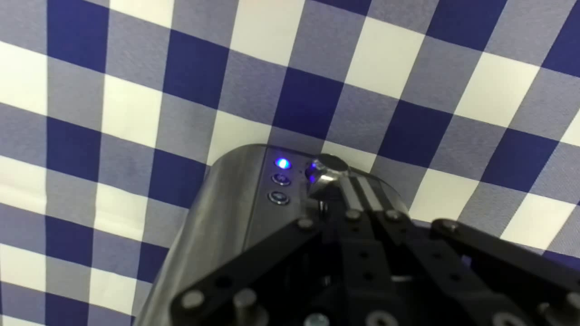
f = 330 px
From where this photo was taken, how far away is the blue-white button light at pixel <282, 163>, in cm? No need to be exact. Answer in JSON. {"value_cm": 21}
If I'm looking through this camera, how far away is point <167, 40>, in cm? No need to be exact. Answer in JSON. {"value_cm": 22}
how far between the knob at pixel <331, 164> and the blue-white button light at pixel <282, 163>
Give it in cm. No need to be exact. Answer in JSON. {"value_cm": 3}
please estimate depth for point <137, 299>
Give it in cm. No need to be exact. Answer in JSON. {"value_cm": 31}
Tell me the distance from the viewpoint to point <385, 299>. Give it in cm. No need to be exact. Answer in JSON. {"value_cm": 8}
How much greater is the camera distance to point <438, 97> than to the knob at pixel <331, 164>, in cm? No need to be exact. Answer in JSON. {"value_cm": 4}
